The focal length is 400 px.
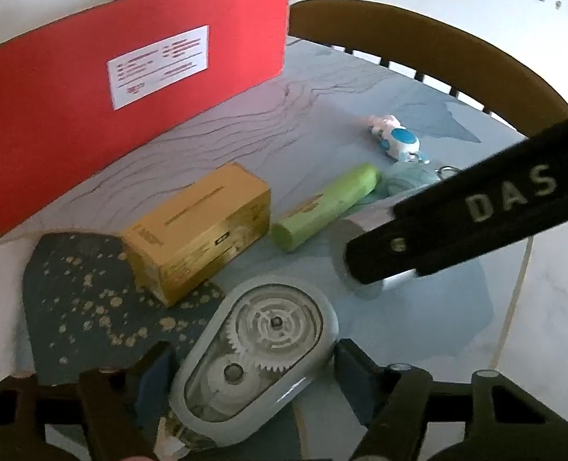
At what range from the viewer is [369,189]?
23.1 cm

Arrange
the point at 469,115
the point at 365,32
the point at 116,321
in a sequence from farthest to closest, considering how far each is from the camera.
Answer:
the point at 365,32, the point at 469,115, the point at 116,321

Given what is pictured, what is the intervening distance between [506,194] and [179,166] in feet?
0.666

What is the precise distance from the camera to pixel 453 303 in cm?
19.2

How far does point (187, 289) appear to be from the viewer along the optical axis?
18.0 cm

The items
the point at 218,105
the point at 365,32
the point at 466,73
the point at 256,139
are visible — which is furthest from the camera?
the point at 365,32

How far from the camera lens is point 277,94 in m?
0.327

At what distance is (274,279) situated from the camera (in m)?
0.166

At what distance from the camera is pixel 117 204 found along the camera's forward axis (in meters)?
0.224

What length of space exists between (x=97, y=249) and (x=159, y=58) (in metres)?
0.126

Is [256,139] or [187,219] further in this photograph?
[256,139]

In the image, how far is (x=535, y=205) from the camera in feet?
0.300

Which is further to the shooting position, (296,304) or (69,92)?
(69,92)

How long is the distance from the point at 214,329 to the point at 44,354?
0.276 ft

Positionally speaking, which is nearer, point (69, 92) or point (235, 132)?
point (69, 92)

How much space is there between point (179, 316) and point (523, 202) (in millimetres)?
147

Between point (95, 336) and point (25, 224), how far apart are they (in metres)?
0.098

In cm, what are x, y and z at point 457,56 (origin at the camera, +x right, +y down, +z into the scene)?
(22.7, -22.7, 45.1)

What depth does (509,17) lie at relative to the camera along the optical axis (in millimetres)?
1358

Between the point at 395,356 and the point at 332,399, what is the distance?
3.7 centimetres

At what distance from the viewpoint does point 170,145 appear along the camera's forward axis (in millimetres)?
266

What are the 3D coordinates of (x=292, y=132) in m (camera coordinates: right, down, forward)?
(0.007, -0.071, 0.285)

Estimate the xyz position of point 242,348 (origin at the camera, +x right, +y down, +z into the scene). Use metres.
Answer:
(-0.016, 0.045, 0.146)
